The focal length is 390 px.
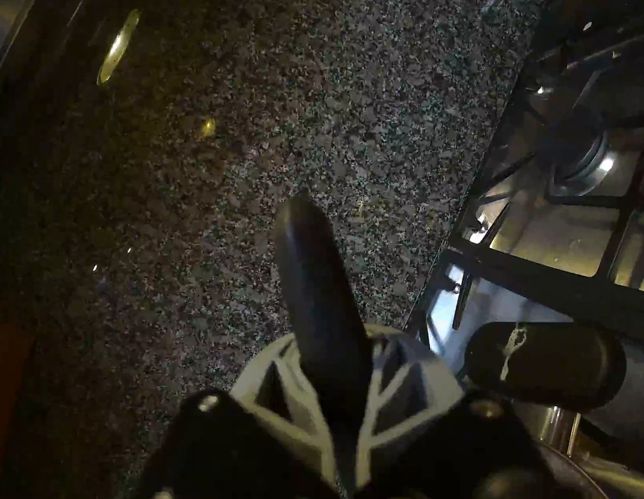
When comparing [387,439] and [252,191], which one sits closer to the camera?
[387,439]

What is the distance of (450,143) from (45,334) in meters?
0.609

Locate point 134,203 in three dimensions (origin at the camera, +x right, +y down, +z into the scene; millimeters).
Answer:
(-236, -56, 479)

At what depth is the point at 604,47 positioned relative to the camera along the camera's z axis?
34.4 cm

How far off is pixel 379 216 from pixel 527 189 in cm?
20.3

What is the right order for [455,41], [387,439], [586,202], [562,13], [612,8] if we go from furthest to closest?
1. [455,41]
2. [562,13]
3. [612,8]
4. [586,202]
5. [387,439]

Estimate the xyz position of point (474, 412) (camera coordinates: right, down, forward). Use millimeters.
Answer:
(30, 33, 75)

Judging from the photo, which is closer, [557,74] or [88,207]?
[557,74]

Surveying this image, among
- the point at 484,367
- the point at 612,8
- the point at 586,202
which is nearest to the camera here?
the point at 484,367

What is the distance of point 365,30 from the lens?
0.495 meters

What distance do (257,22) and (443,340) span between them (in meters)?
0.458

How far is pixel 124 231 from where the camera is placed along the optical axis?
48.2cm

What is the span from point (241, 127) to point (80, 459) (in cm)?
51.2

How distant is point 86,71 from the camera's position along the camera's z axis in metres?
0.444

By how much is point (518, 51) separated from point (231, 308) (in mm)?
571

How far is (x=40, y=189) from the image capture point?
1.493 ft

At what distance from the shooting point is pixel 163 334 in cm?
50.9

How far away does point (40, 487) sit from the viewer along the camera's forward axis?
506mm

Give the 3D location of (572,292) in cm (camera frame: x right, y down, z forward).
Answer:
(19.5, 3.6, 28.1)

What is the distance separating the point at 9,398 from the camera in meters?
0.454

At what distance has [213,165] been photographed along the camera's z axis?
1.603 feet

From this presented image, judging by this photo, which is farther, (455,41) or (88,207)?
(455,41)

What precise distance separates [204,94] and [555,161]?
41.6 centimetres
